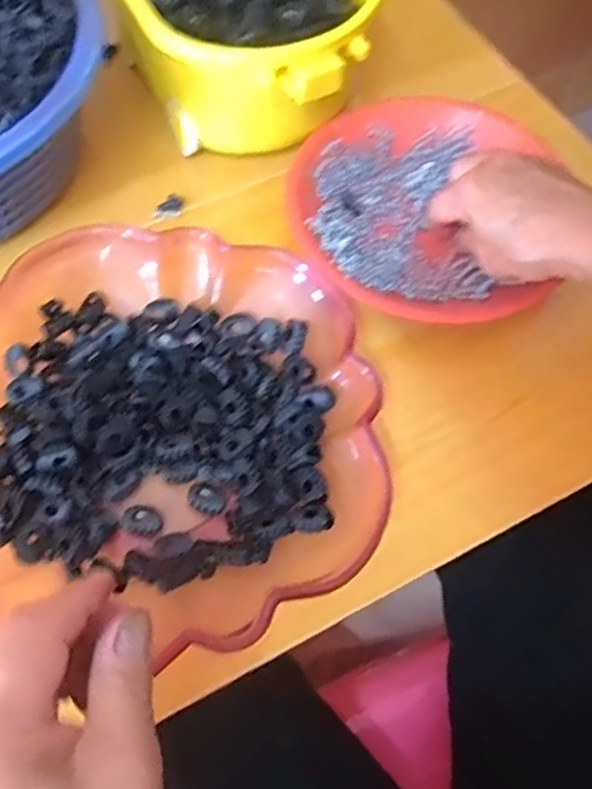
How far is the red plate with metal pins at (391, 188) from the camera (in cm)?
46.9
